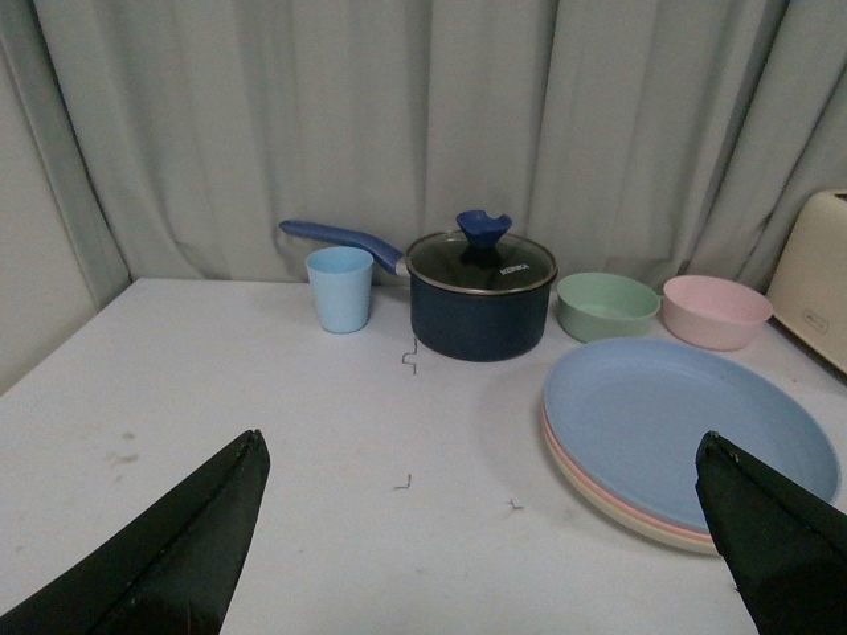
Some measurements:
- Sweeping your eyes across the image from right to left, which do you reach first, the light blue cup or the cream toaster?
- The cream toaster.
- When the cream toaster is dragged toward the photo's centre, which side of it leads, right or left?
- Left.
